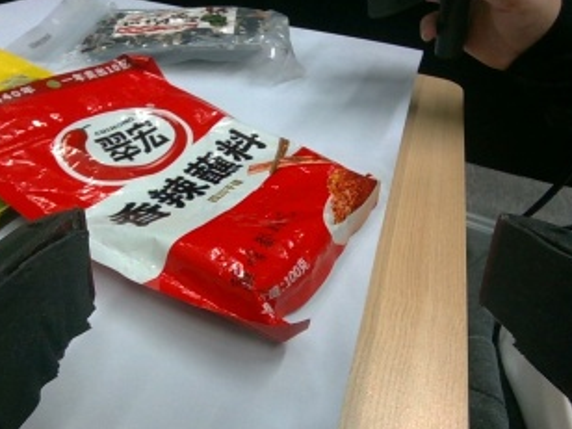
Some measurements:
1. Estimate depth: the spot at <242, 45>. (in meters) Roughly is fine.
About 0.35 m
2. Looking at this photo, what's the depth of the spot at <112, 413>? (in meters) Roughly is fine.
About 0.13 m
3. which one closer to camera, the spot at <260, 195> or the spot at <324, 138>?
The spot at <260, 195>
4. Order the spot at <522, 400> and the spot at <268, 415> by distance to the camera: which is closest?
The spot at <268, 415>
